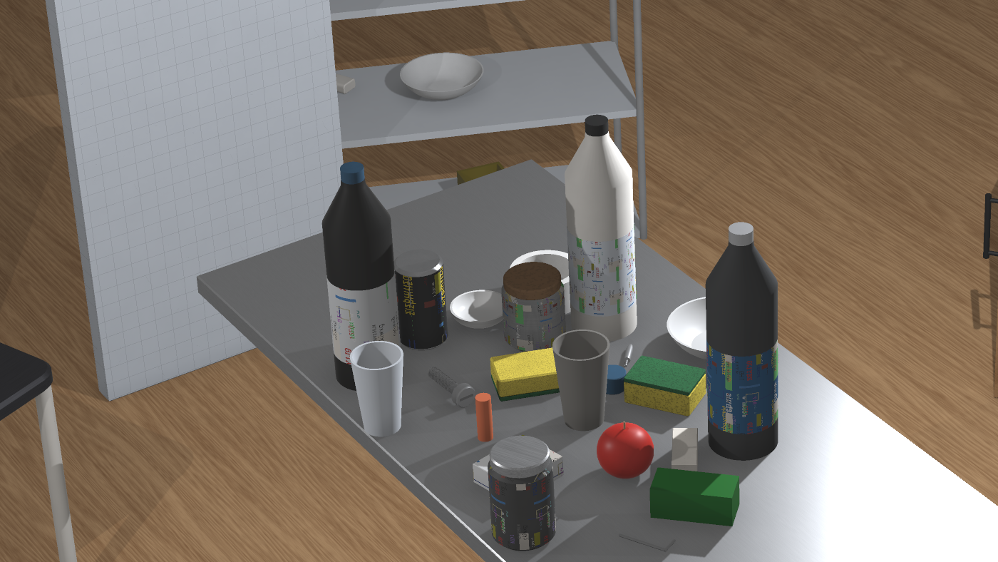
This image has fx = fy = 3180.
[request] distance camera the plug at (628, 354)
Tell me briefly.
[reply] 4.2 metres.
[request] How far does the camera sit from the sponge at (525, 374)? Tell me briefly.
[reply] Estimated at 4.1 metres.
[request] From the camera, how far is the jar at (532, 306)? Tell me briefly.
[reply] The jar at (532, 306) sits about 4.2 metres away.
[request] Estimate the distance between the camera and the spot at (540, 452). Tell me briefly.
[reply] 3.8 metres.
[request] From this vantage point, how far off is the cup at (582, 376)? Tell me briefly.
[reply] The cup at (582, 376) sits about 4.0 metres away.
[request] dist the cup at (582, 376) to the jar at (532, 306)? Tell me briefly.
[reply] It comes to 0.2 metres.
